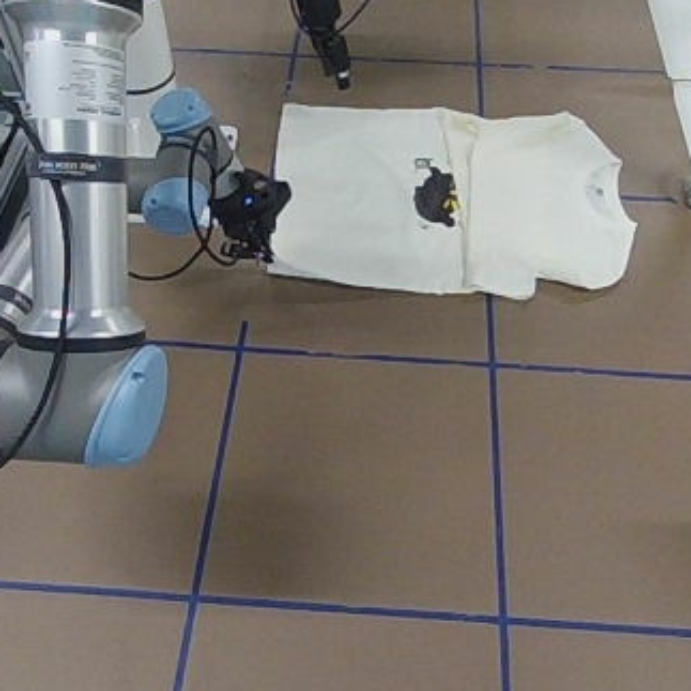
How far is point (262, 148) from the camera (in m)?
1.551
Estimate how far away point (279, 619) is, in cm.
101.1
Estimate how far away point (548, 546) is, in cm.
106.7
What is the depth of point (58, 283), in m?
0.691
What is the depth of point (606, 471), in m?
1.138
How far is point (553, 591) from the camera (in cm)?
103.3
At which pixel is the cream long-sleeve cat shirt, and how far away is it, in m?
(396, 200), 1.450 m
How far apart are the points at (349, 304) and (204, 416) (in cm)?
31.1
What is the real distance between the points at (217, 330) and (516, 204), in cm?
60.2
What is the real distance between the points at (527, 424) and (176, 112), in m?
0.662
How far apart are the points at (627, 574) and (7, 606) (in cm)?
81.3
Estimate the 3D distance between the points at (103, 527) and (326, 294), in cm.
51.3
